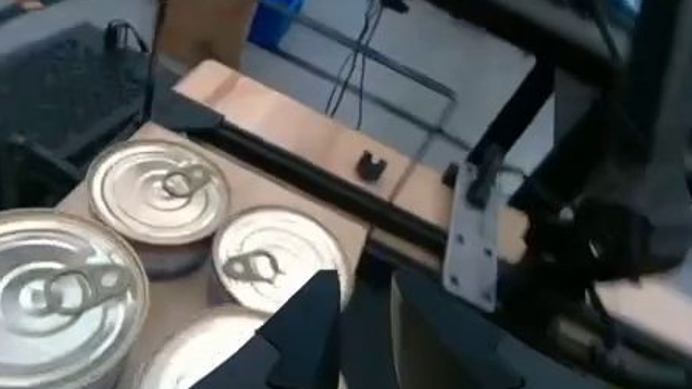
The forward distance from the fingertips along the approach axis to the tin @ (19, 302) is 6.9 centimeters.
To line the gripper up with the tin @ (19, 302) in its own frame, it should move 12.3 centimeters to the left and 4.1 centimeters down.
